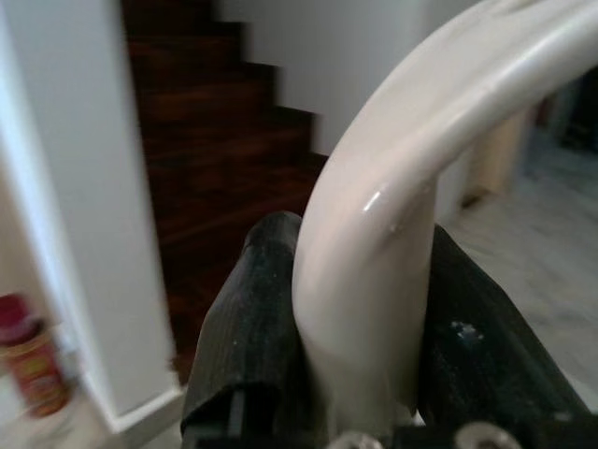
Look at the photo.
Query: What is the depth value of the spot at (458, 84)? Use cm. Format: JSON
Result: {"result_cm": 6.5}
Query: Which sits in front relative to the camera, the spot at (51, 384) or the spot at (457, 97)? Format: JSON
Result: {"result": "spot at (457, 97)"}
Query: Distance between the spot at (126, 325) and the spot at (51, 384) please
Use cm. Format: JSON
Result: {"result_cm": 31.0}
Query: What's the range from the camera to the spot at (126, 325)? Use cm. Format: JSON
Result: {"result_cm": 74.1}
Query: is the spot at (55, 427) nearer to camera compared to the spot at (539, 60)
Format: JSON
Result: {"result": false}
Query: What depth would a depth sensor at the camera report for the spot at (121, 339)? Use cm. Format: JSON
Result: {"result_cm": 74.2}
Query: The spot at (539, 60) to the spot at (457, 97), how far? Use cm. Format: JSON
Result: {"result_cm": 1.3}
